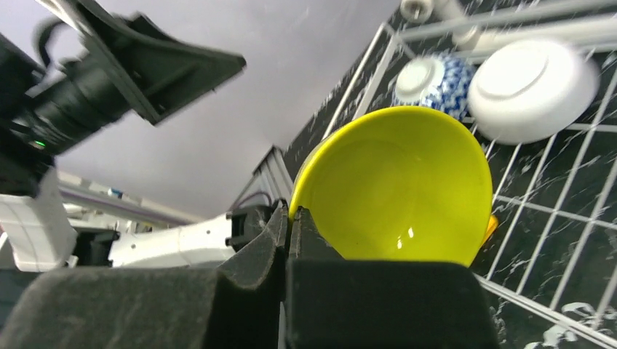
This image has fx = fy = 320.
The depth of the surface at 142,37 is 9.5 in.
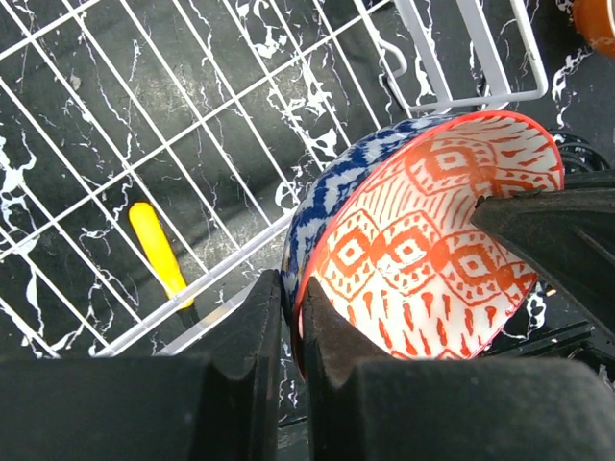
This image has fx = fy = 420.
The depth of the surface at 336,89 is 12.9 in.
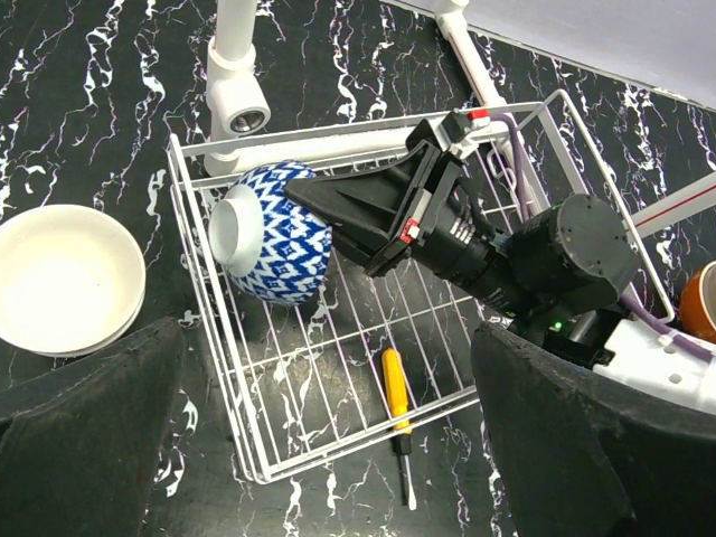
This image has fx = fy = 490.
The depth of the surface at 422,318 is 20.6 in.
